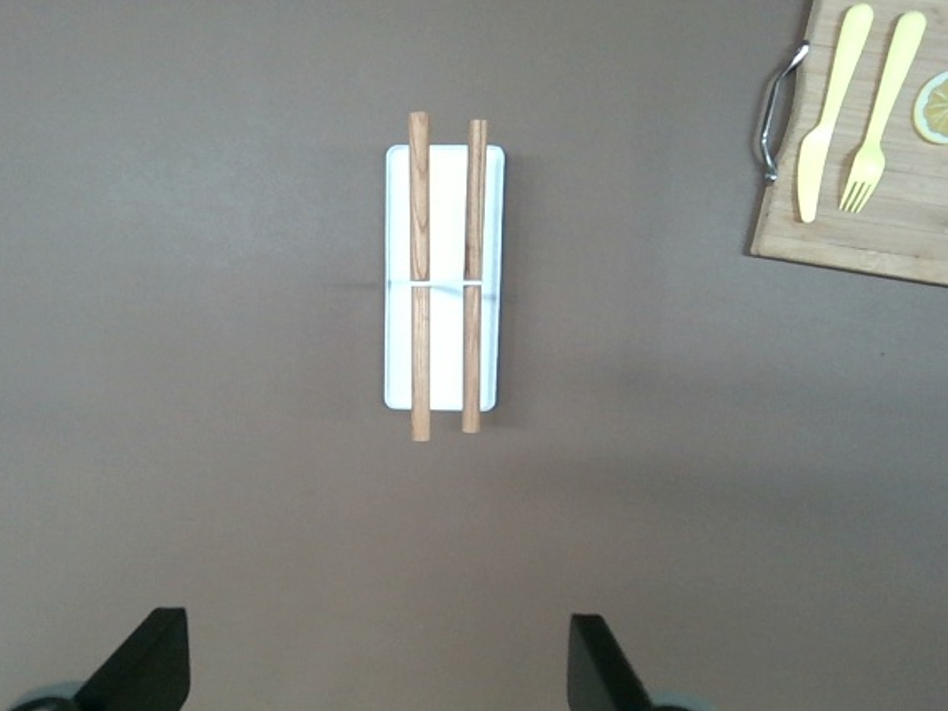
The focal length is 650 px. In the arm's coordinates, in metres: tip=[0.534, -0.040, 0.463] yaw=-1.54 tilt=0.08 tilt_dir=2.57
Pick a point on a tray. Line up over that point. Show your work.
Tray: at (444, 275)
Going straight down, the gripper lands at: (427, 418)
Gap right in the image ≈ 0.013 m
Gap up in the image ≈ 0.111 m
Image right, in the arm's axes = (cos(yaw), sin(yaw)) = (cos(-1.54), sin(-1.54)) = (0.031, -1.000)
Image up, in the arm's axes = (-sin(yaw), cos(yaw)) = (1.000, 0.031)
Move = gap right × image right + gap up × image up = 0.013 × (0.031, -1.000) + 0.111 × (1.000, 0.031) = (0.111, -0.010) m
New position = tip + move = (0.534, -0.040) + (0.111, -0.010) = (0.645, -0.050) m
Distance to move = √(0.111² + (-0.010)²) = 0.111 m
Lined up before moving (within 0.02 m)? 0.111 ≥ 0.02, so no
